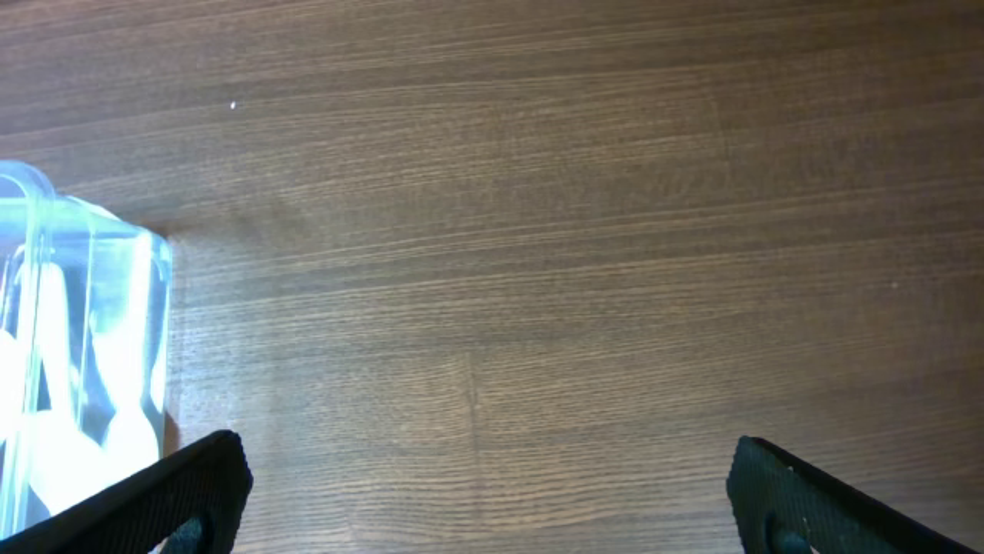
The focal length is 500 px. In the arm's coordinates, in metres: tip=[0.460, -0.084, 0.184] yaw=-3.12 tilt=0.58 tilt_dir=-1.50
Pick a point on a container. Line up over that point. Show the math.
Container: pixel (83, 262)
Spot straight below the gripper: (499, 386)
Offset right in the image ≈ -0.260 m
Offset up in the image ≈ 0.073 m
Image right, in the arm's axes = (cos(yaw), sin(yaw)) = (cos(-3.12), sin(-3.12)) = (-1.000, -0.022)
Image up, in the arm's axes = (-sin(yaw), cos(yaw)) = (0.022, -1.000)
Move = offset right × image right + offset up × image up = -0.260 × (-1.000, -0.022) + 0.073 × (0.022, -1.000) = (0.262, -0.067) m
Target = tip + move = (0.460, -0.084) + (0.262, -0.067) = (0.722, -0.151) m
Distance to move = √(0.262² + (-0.067)²) = 0.270 m
Lined up already (within 0.02 m)? 0.270 ≥ 0.02, so no
